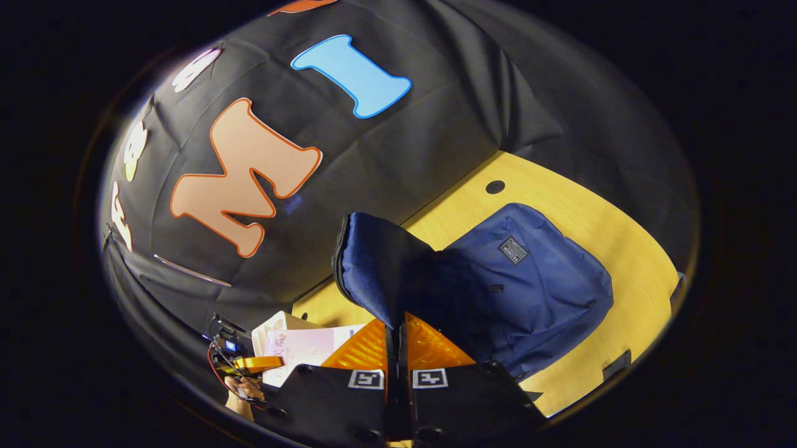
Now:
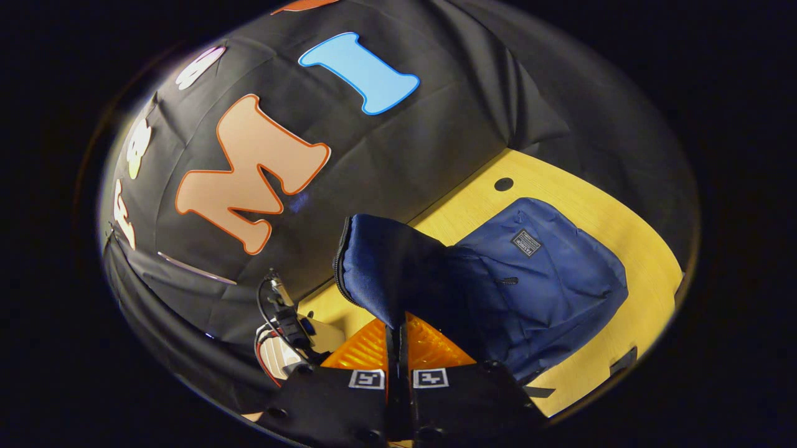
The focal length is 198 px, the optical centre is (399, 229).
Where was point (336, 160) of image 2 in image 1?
[327, 164]
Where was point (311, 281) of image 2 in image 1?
[304, 284]
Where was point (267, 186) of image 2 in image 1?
[259, 190]
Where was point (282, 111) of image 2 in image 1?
[274, 115]
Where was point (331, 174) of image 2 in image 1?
[322, 178]
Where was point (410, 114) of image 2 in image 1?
[402, 117]
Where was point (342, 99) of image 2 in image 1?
[334, 102]
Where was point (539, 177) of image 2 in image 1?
[531, 179]
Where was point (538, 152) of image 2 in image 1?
[530, 155]
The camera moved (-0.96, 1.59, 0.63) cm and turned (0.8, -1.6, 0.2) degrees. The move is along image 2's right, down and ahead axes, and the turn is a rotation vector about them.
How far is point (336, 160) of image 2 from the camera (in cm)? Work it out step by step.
Same point in image 1: (327, 164)
Lens distortion: too large to triangulate
Depth ~ 41.1 cm
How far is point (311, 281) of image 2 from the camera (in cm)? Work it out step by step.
Same point in image 1: (304, 284)
Lens distortion: too large to triangulate
Depth ~ 57.1 cm
